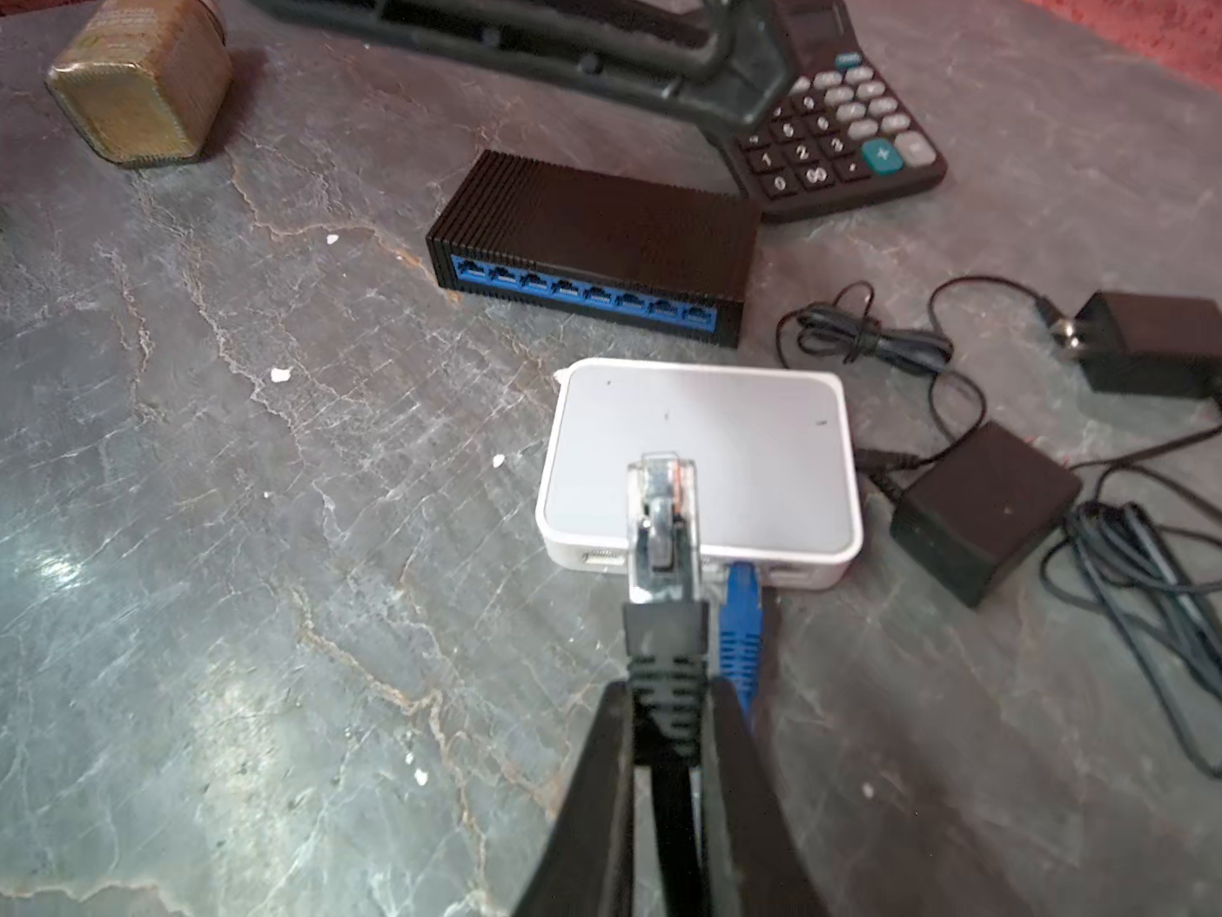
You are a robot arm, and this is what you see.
- Would the horizontal pixel coordinate of the centre be smaller than that of the power adapter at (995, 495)?
- Yes.
- If a bug swapped left and right in a detector, which object would it wrongly call the left one, the power adapter or the blue plug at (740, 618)?
- The power adapter.
